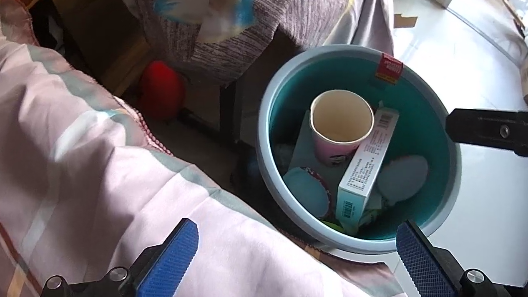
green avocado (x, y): green avocado not visible
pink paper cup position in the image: (340, 128)
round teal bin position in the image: (436, 132)
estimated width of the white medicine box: 0.033 m
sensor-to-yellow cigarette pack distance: can't see any yellow cigarette pack
